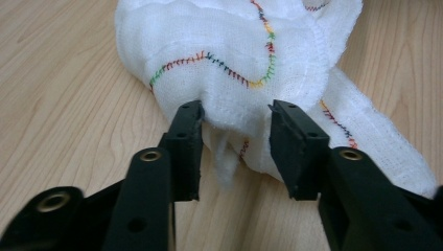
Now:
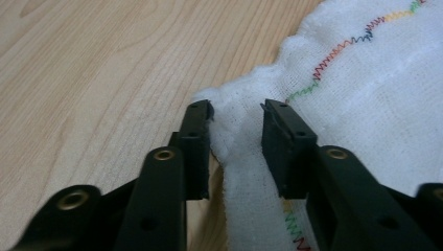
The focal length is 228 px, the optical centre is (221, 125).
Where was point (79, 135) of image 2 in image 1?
[47, 106]
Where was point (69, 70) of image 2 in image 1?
[45, 69]
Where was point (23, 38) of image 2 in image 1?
[18, 54]
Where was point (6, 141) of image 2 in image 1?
out of view
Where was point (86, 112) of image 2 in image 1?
[53, 92]
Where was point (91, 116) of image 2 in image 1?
[56, 94]
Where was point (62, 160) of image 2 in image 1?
[34, 121]
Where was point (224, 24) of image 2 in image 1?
hidden
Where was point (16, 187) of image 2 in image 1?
[2, 140]
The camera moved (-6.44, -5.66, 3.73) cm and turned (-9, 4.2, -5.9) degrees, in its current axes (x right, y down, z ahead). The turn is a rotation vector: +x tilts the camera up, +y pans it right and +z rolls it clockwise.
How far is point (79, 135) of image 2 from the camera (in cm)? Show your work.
In image 1: (47, 106)
Lens distortion: small
With the camera's turn undone = (47, 106) rotated by (9, -4.2, 5.9) degrees = (17, 46)
Parallax in y = 46 - 135 = -89 px
Pixels from centre = 46 - 125 = -79 px
Depth = (focal length × move down - pixels from centre × move ahead) / parallax = (228 × (-5.66) - (-79) × 3.73) / (-89) = (-1290.48 - (-294.67)) / (-89) = -995.81 / (-89) = 11.2 cm
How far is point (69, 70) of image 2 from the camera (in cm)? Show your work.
In image 1: (45, 69)
Lens distortion: small
With the camera's turn undone = (45, 69) rotated by (9, -4.2, 5.9) degrees = (14, 3)
Parallax in y = 3 - 70 = -67 px
Pixels from centre = 3 - 125 = -122 px
Depth = (focal length × move down - pixels from centre × move ahead) / parallax = (228 × (-5.66) - (-122) × 3.73) / (-67) = (-1290.48 - (-455.06)) / (-67) = -835.42 / (-67) = 12.5 cm
